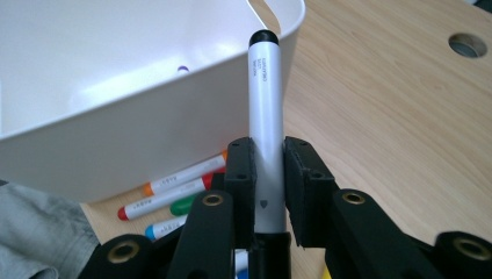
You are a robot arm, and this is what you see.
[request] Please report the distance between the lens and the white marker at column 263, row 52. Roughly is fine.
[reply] Around 0.12 meters.
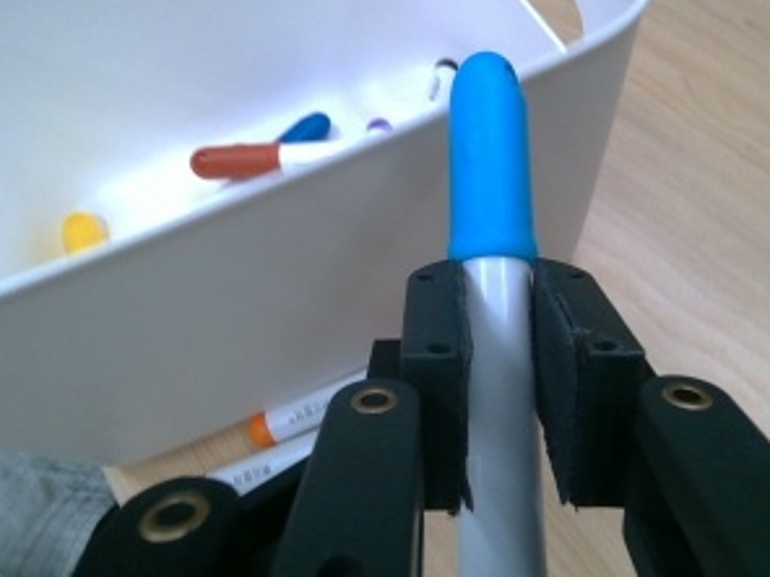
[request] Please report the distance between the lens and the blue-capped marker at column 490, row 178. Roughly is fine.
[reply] Around 0.10 meters.
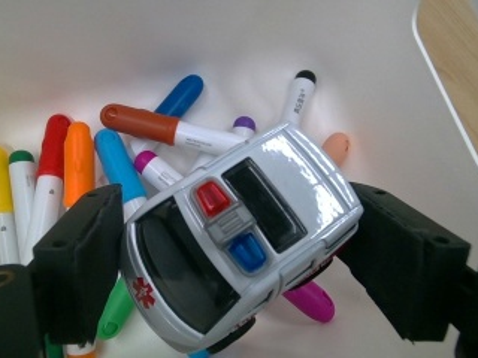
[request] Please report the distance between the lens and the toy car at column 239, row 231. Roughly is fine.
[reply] Around 0.07 meters.
